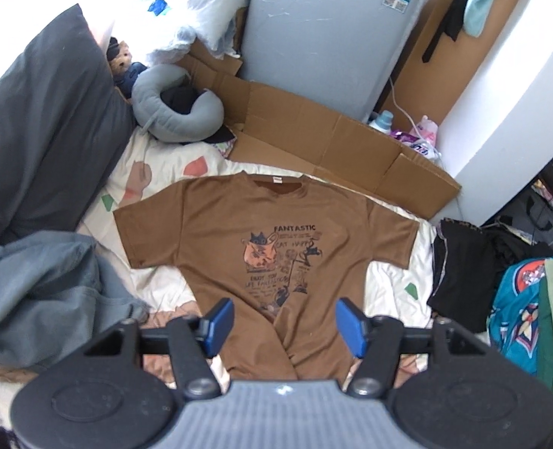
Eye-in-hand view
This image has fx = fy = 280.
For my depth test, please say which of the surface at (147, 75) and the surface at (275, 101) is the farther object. Of the surface at (147, 75) and the surface at (275, 101), the one with the larger depth is the surface at (275, 101).
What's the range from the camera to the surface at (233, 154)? The depth of the surface at (233, 154) is 91.3 centimetres.
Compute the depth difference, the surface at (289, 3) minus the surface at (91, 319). Measured from the camera, the surface at (289, 3) sits behind the surface at (91, 319) by 14.3 centimetres.
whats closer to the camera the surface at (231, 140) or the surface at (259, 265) Of the two, the surface at (231, 140) and the surface at (259, 265), the one nearest the camera is the surface at (259, 265).
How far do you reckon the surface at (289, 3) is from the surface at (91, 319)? The Euclidean distance from the surface at (289, 3) to the surface at (91, 319) measures 91.9 centimetres.
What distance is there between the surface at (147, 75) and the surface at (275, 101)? The segment joining the surface at (147, 75) and the surface at (275, 101) has a length of 41.2 centimetres.
